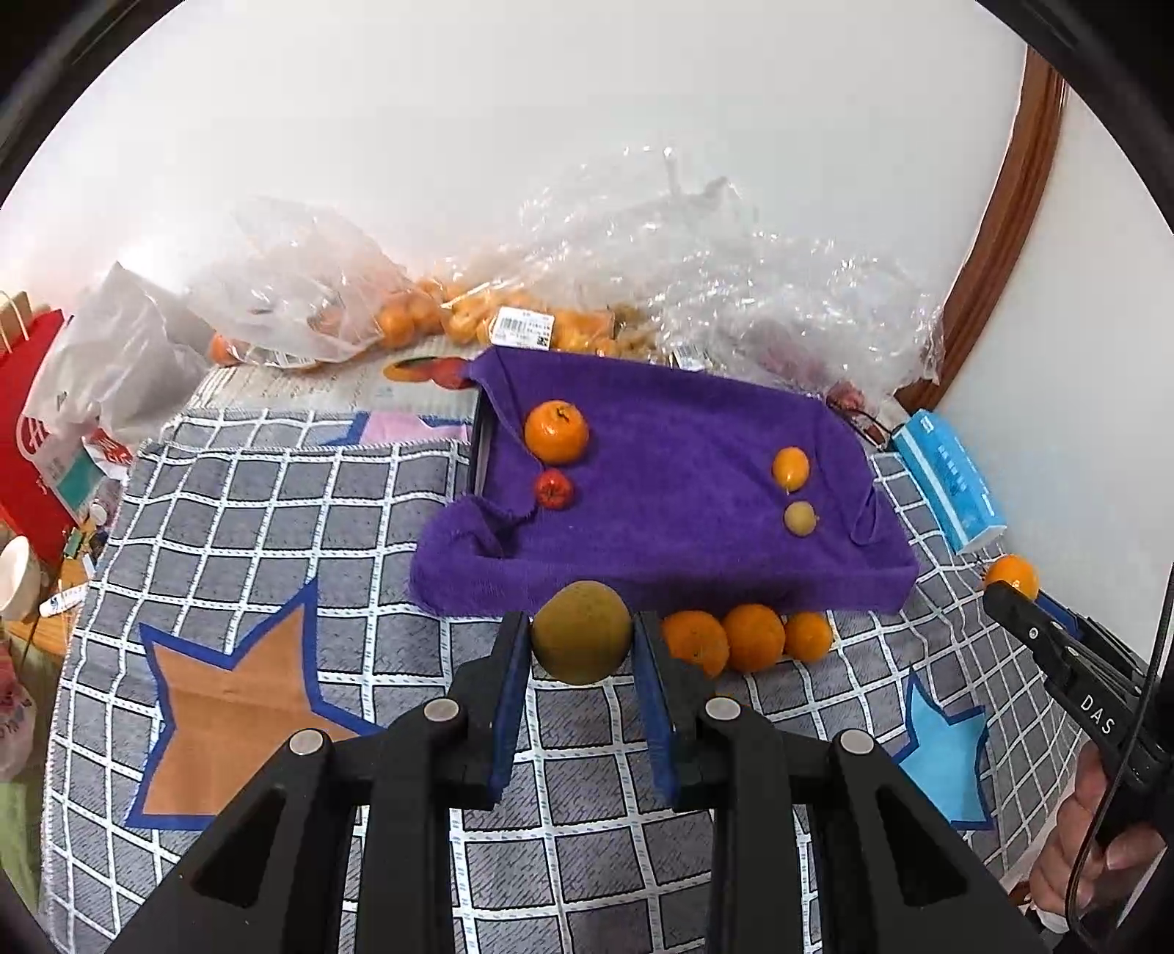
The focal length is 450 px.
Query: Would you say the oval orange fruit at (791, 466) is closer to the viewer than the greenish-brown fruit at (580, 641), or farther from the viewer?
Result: farther
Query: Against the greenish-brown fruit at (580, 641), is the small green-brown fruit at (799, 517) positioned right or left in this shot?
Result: right
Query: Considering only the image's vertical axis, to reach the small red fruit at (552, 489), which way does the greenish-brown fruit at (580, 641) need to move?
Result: up
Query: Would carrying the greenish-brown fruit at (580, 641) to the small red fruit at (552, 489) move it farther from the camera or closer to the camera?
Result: farther
